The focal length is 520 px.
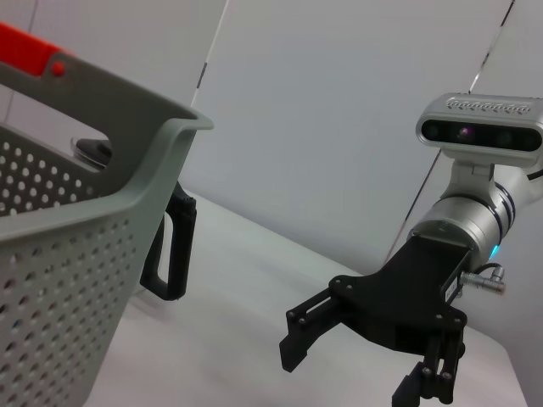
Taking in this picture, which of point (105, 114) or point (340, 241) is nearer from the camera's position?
point (105, 114)

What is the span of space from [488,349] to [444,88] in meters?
0.371

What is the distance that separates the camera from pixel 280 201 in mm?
841

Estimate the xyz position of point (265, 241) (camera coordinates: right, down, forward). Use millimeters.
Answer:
(-1, 52, 773)

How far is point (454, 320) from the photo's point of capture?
11.84 inches

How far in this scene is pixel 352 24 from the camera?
30.06 inches

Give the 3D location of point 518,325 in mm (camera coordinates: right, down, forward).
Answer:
(372, 174, 768)

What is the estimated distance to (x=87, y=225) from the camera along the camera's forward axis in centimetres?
21.1

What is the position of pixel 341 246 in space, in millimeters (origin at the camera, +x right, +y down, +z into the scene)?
(121, 63, 826)

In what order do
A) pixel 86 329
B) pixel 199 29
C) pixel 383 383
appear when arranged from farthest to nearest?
pixel 199 29
pixel 383 383
pixel 86 329

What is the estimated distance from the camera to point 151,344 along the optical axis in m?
0.416

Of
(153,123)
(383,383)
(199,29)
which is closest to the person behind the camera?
(153,123)

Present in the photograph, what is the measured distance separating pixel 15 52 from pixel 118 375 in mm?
229

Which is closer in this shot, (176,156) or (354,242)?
(176,156)

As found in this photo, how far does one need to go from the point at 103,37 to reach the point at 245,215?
37.8cm

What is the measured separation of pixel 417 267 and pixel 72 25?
40.7 cm

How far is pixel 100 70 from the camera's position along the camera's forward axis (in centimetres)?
32.5

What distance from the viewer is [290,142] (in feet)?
2.685

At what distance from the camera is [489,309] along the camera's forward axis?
2.549ft

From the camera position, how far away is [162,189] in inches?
10.46

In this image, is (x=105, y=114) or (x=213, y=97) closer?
(x=105, y=114)

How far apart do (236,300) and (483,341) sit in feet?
1.305

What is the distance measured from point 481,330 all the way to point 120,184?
2.129 ft
